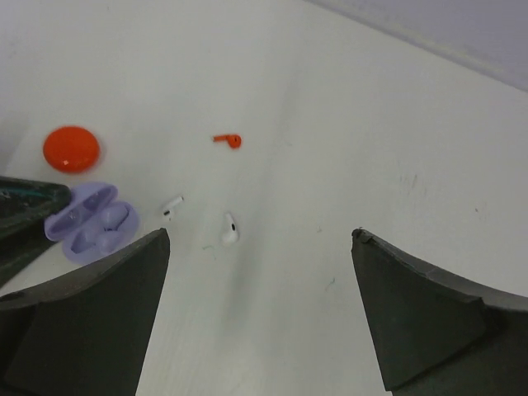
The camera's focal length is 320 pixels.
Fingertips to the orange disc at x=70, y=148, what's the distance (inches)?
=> approximately 9.8 inches
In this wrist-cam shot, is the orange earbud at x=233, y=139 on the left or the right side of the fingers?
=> left
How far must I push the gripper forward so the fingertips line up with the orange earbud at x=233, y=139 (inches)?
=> approximately 7.8 inches
